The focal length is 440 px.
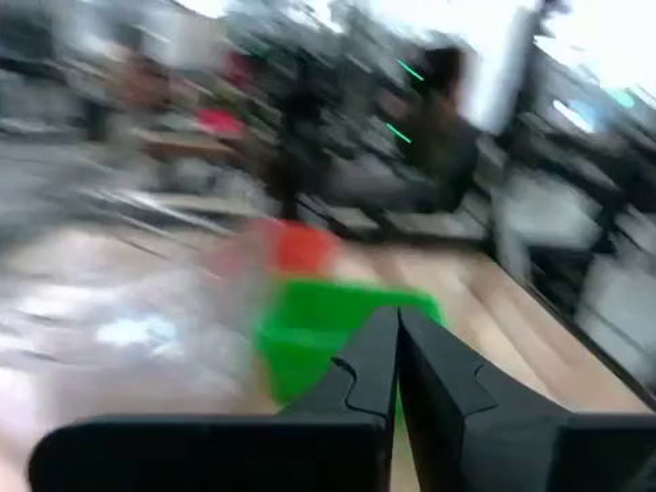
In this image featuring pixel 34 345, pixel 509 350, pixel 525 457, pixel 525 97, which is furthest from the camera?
pixel 525 97

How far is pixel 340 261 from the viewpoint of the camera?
2.339 feet

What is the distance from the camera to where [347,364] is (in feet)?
0.239

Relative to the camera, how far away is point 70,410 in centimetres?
35.5

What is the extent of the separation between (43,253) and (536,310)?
0.687m

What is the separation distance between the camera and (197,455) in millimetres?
35

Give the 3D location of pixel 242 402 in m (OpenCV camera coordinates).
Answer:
(-0.072, 0.133, 0.381)

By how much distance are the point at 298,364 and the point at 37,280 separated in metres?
0.365

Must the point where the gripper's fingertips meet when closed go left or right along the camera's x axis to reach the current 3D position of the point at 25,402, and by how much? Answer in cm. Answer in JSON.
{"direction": "left", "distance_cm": 25.3}

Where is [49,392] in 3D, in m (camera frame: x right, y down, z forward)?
(-0.224, 0.119, 0.371)

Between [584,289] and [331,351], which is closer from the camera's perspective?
[331,351]

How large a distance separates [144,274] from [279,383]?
30.4 cm

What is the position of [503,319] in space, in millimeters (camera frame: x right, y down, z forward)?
(237, 99, 579)

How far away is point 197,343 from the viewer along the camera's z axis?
0.457m

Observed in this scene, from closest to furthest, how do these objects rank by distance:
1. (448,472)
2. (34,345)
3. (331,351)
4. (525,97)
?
(448,472) < (331,351) < (34,345) < (525,97)

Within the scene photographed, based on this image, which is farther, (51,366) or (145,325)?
(145,325)

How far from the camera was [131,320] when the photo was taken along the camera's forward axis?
0.484 m

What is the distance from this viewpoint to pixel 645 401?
1.418 feet

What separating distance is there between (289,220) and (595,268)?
62.4cm

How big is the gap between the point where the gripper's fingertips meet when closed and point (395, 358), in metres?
0.032

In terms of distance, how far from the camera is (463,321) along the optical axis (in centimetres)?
56.3

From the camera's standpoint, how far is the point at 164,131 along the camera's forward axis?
201.6 cm

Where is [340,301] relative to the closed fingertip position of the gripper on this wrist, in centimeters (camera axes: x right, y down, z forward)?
(-0.4, 3.9, 36.2)

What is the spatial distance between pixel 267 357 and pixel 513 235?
0.559 m

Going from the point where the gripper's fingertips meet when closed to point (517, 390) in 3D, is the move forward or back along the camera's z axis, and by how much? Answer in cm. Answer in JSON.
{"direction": "back", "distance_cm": 4.6}

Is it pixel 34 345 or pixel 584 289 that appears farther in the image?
pixel 584 289

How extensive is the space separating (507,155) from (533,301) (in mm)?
273
